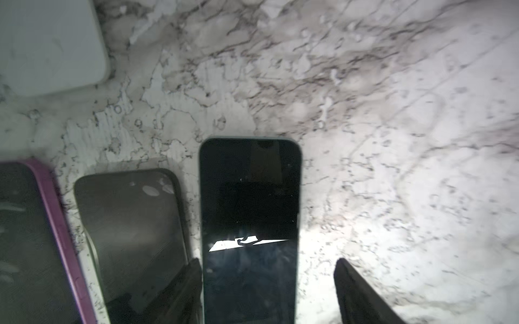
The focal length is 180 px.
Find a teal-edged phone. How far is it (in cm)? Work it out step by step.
Position in the image: (250, 196)
Opposite edges: (201, 230), (298, 230)
Span in the image = 298 - 201 = 97 px
Real span ≈ 6.9 cm
Distance from the camera = focal length · real span / span in the image = 180 · 6.9 / 97 = 12.8 cm
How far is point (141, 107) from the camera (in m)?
0.125
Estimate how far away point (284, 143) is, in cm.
12.0
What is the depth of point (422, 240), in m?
0.139
